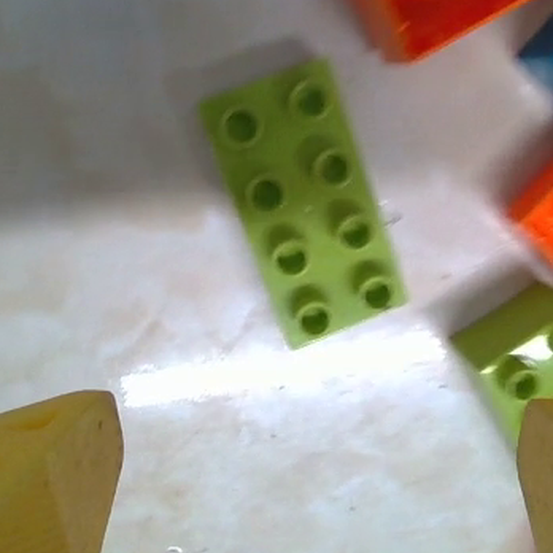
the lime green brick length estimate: 6 centimetres.
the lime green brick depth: 14 centimetres.
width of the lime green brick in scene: 3 centimetres.
